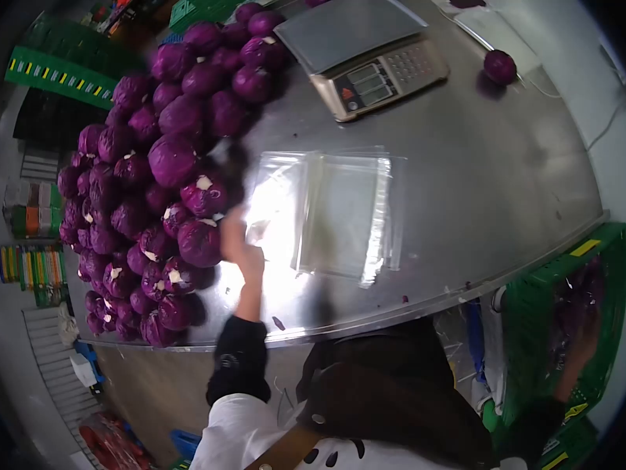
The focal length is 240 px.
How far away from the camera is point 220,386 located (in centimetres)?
32.7

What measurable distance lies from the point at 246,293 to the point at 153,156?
1.242 ft

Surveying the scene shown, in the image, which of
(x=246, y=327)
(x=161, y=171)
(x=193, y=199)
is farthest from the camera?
(x=193, y=199)

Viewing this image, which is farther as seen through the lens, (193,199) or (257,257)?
(193,199)

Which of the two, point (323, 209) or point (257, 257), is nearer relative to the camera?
point (257, 257)

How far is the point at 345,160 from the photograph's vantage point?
51.5 cm

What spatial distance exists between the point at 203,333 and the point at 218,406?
473mm

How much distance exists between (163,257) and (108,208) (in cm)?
25.5

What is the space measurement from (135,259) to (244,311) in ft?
1.792

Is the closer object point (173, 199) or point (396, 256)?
point (396, 256)

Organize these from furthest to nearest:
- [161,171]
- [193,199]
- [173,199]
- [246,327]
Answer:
[173,199], [193,199], [161,171], [246,327]

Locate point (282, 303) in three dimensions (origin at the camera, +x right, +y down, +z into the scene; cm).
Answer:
(-7.6, 17.1, 58.2)

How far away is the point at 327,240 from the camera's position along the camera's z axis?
0.524m

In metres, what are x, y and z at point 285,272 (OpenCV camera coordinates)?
(-0.066, 0.090, 0.575)

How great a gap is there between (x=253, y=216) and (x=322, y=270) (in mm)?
223

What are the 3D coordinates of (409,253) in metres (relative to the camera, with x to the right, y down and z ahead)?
(0.211, 0.039, 0.493)

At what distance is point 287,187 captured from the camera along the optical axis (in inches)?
22.60

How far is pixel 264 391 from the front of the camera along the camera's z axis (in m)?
0.363

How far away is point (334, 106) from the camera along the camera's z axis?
0.510 metres

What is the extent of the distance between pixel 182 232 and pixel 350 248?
400 millimetres

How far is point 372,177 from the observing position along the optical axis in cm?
51.4

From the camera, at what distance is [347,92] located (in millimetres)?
491

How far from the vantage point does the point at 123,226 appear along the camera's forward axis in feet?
1.786
